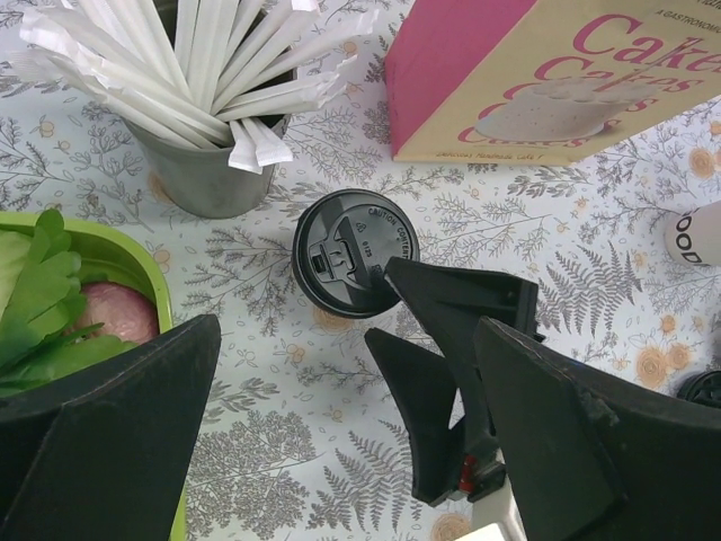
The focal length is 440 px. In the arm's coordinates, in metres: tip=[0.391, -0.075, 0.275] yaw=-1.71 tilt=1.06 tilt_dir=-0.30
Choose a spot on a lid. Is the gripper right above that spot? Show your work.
Lid: at (352, 230)
Spot straight below the gripper: (272, 338)
Error right in the picture ≈ 0.038 m
Error up in the picture ≈ 0.071 m
Picture right, in the arm's axes = (cos(yaw), sin(yaw)) = (cos(-1.71), sin(-1.71)) = (-0.139, -0.990)
Picture up, in the arm's axes = (-sin(yaw), cos(yaw)) = (0.990, -0.139)
Move = error right × picture right + error up × picture up = 0.038 × (-0.139, -0.990) + 0.071 × (0.990, -0.139) = (0.065, -0.047) m
New position = tip + move = (0.391, -0.075) + (0.065, -0.047) = (0.456, -0.122) m
Distance to move = √(0.065² + (-0.047)²) = 0.080 m
Lined up (within 0.02 m)? 0.080 ≥ 0.02, so no
